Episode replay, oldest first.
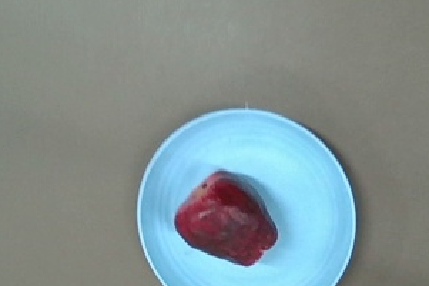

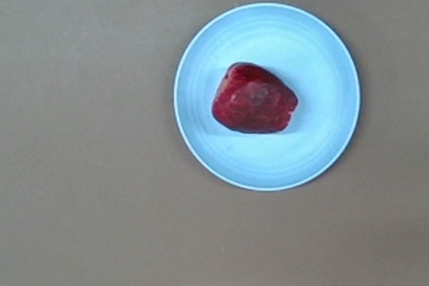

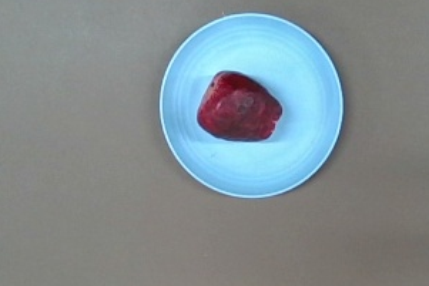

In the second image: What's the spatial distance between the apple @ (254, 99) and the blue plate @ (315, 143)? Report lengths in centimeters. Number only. 9.8
